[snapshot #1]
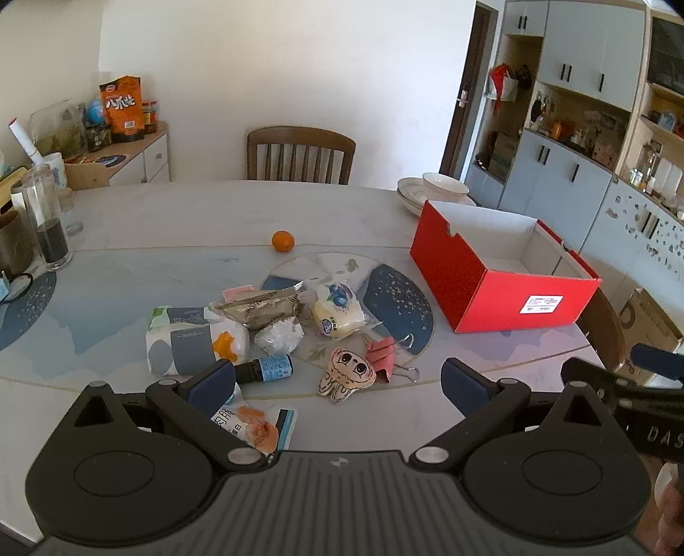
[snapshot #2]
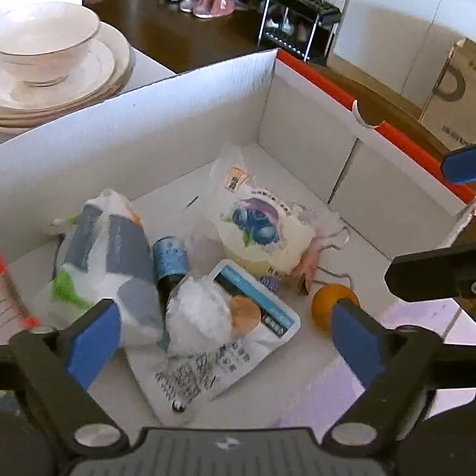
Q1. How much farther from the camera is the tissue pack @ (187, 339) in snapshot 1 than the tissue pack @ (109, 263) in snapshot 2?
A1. 42 millimeters.

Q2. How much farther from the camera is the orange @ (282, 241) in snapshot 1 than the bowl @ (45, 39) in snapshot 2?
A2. 138 millimeters.

